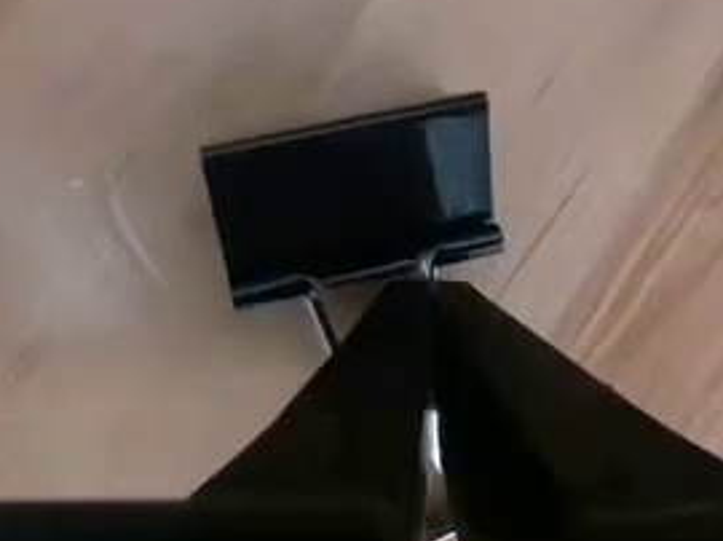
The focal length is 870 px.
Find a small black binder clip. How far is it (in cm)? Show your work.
Pixel: (346, 199)
Opposite edges: (219, 238), (491, 182)
Size in the image = √((491 - 219)² + (238 - 182)²) = 278 px
Actual size ≈ 3.2 cm
Depth = focal length · actual size / size in the image = 870 · 3.2 / 278 = 10.0 cm
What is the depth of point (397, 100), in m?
0.10
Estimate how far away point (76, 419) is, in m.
0.10
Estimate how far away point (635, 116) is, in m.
0.11
